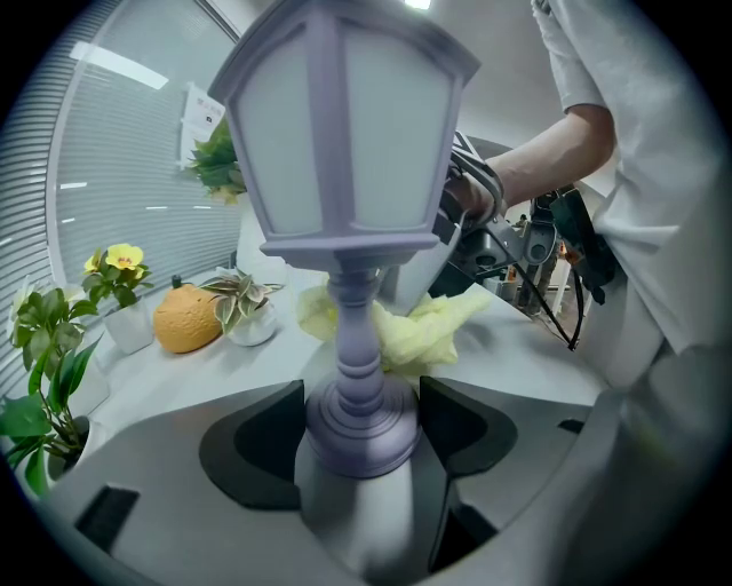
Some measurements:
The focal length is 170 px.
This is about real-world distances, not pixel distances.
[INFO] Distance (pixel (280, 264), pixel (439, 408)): 365 millimetres.
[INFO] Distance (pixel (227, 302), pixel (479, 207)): 235 millimetres.
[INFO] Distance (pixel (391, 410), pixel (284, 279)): 347 millimetres.
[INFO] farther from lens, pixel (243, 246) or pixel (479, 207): Pixel (243, 246).
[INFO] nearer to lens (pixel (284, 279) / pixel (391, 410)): Pixel (391, 410).
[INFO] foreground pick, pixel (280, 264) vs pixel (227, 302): Pixel (227, 302).
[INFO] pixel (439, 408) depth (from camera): 67 millimetres.
